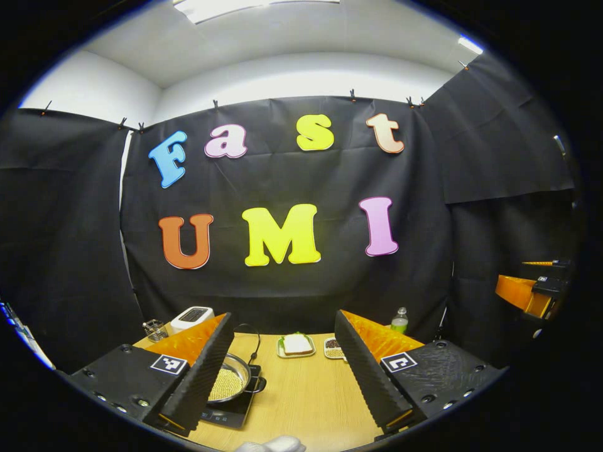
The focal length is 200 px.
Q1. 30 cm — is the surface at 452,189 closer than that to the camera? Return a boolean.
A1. false

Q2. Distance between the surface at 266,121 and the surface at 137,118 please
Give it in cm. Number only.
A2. 110.4

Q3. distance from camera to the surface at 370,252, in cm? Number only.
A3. 87.3

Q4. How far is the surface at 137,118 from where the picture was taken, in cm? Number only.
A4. 92.2

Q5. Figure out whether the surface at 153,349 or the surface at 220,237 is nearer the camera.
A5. surface at 153,349

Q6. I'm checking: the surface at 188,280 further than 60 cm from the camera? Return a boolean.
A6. true

